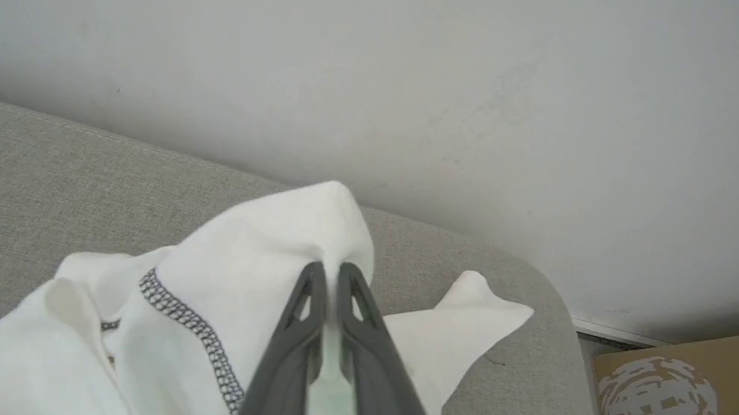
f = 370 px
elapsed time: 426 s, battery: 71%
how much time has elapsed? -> 426 s
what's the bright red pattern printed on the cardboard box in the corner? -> the pattern on the box is white, not red.
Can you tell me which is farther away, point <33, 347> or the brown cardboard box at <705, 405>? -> The brown cardboard box at <705, 405>.
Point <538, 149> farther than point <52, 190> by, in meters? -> 0.143 m.
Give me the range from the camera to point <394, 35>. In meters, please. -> 0.257 m.
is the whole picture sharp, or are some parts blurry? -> it's a bit soft overall, and the gripper fingers up close look blurry.
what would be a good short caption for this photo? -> gripper reaching for white fabric
